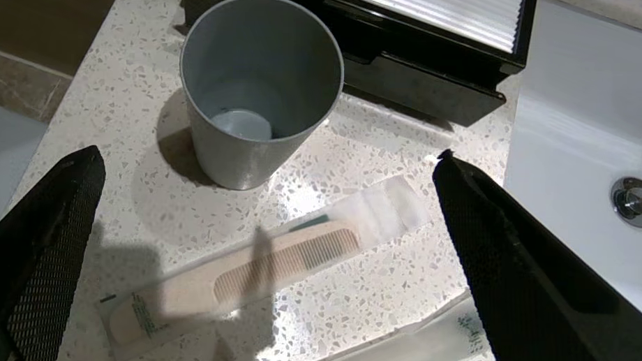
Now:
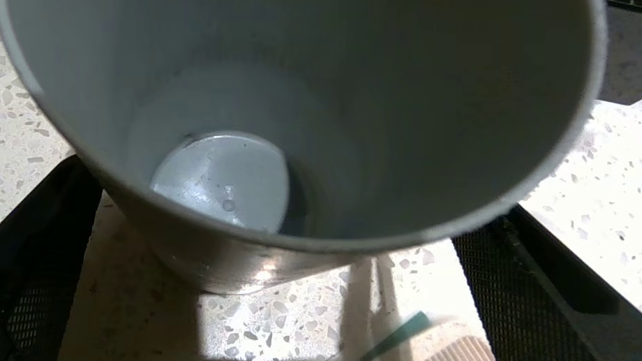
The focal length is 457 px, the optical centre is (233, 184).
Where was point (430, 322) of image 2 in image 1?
[328, 219]
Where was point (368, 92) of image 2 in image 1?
[300, 102]
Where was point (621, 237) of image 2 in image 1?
hidden
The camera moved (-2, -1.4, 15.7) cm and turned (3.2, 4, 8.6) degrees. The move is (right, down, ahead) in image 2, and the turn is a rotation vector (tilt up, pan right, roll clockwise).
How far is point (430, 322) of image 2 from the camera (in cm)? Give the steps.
Same point in image 1: (328, 219)
Lens distortion: small
Without the rotation = (328, 219) rotated by (-3.2, -4, -8.6) degrees = (302, 232)
Disparity in x = 302 - 430 = -128 px
Pixels from centre = 302 - 233 = 69 px
Depth = (focal length * move right - pixels from centre * move ahead) / disparity = (457 * (-2) - 69 * 15.7) / (-128) = (-914 - 1083.3) / (-128) = -1997.3 / (-128) = 15.6 cm
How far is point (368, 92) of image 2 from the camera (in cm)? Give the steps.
Same point in image 1: (300, 102)
Lens distortion: small
Without the rotation = (300, 102) rotated by (-3.2, -4, -8.6) degrees = (256, 122)
Disparity in x = 256 - 368 = -112 px
Pixels from centre = 256 - 233 = 23 px
Depth = (focal length * move right - pixels from centre * move ahead) / disparity = (457 * (-2) - 23 * 15.7) / (-112) = (-914 - 361.1) / (-112) = -1275.1 / (-112) = 11.4 cm
